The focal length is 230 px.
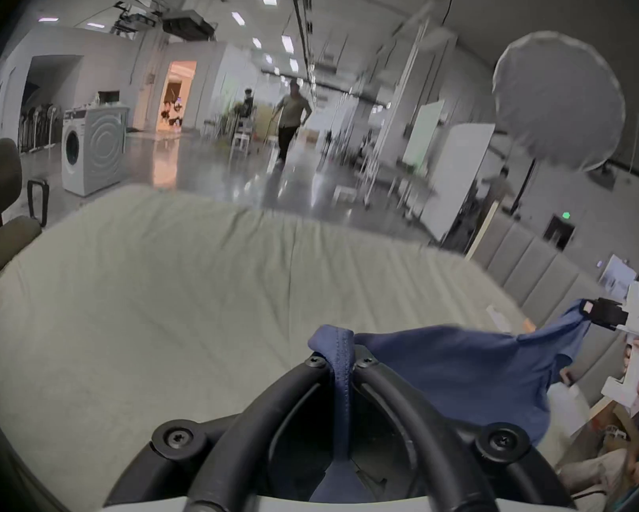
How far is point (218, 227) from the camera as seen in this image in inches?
28.84

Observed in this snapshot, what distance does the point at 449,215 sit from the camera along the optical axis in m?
2.69

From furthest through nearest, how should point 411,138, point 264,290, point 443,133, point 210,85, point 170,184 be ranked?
point 210,85 > point 411,138 > point 443,133 > point 170,184 > point 264,290

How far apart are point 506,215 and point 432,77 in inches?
231.08

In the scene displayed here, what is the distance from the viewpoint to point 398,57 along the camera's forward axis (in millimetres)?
4699

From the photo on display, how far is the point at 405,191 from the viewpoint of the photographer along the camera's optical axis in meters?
4.27

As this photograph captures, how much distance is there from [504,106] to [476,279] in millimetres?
1039

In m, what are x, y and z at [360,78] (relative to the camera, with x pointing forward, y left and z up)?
(5.877, -1.221, 5.875)

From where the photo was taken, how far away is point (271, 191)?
2871mm

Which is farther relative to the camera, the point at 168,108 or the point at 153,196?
the point at 168,108

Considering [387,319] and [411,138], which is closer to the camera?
[387,319]

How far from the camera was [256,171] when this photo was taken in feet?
11.71

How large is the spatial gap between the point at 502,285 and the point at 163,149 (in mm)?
5363

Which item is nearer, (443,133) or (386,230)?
(386,230)

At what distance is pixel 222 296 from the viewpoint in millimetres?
486

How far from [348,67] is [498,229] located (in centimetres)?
765.7

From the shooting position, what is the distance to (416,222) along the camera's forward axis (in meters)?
3.50

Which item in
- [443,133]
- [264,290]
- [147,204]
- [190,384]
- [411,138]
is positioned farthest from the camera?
[411,138]

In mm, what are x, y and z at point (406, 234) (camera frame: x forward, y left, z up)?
(2840, -1150, 283)

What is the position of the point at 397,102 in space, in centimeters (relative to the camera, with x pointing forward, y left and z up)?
(466.5, -192.9, 396.1)

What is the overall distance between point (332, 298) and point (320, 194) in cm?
299.2

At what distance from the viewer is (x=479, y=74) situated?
3979 millimetres

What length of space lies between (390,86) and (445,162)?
4704mm
